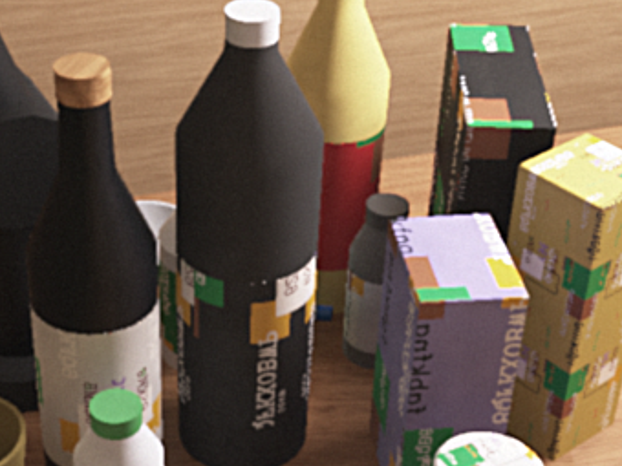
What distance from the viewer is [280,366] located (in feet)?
2.85

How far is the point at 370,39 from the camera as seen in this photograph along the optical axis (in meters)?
0.97

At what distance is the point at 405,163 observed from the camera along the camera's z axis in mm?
1261

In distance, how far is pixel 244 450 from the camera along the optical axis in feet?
2.95

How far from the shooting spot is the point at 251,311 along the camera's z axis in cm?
83.6

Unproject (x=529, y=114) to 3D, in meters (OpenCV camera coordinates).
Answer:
(0.140, -0.076, 0.905)

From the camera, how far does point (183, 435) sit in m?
0.92

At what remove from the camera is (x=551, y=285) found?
2.880 feet

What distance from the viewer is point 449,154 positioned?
0.98 metres

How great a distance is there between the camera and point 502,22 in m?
1.47

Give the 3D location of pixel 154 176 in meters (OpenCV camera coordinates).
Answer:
(-0.162, -0.059, 1.429)
